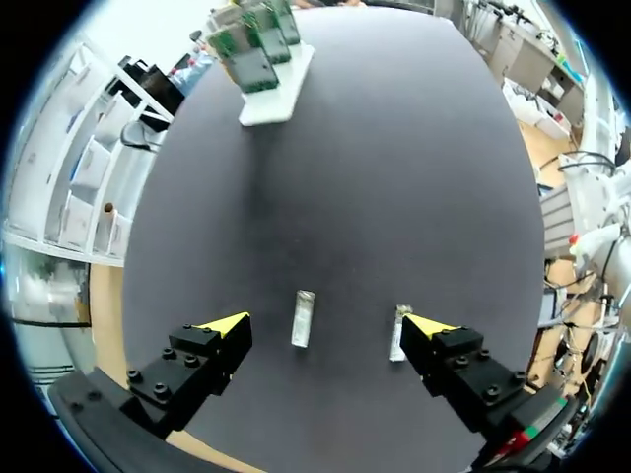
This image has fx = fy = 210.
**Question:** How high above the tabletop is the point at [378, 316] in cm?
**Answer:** 0.0 cm

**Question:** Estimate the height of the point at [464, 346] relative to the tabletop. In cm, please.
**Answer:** 12.1 cm

